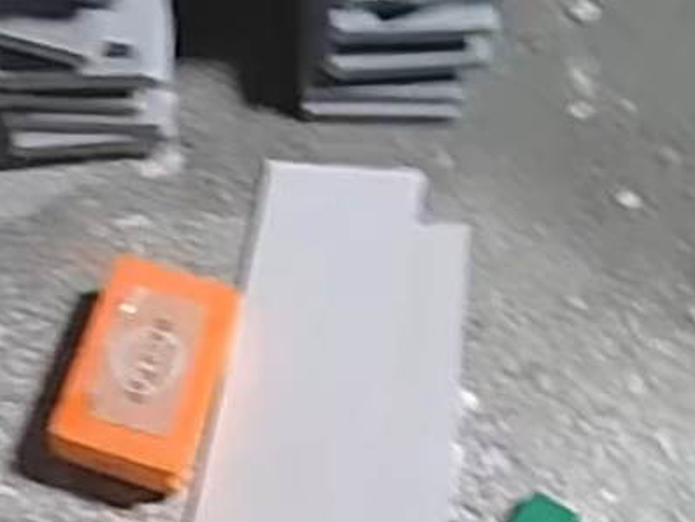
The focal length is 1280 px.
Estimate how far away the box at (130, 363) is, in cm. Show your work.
Edge pixels: (179, 268), (109, 478)
Physical size: about 9.9 cm
Size in the image = sqrt((179 - 109)^2 + (478 - 268)^2) = 221 px
Distance from the camera = focal length * physical size / size in the image = 1280 * 9.9 / 221 = 57.3 cm
